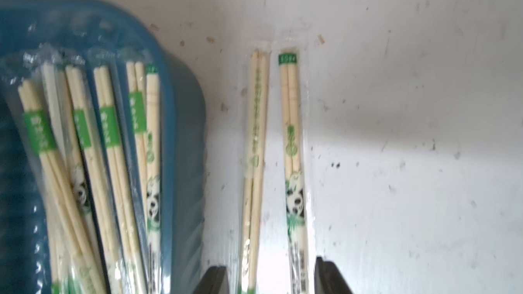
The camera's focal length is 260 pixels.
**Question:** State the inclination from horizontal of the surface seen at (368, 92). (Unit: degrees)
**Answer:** 0 degrees

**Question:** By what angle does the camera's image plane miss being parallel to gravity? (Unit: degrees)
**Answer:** 78 degrees

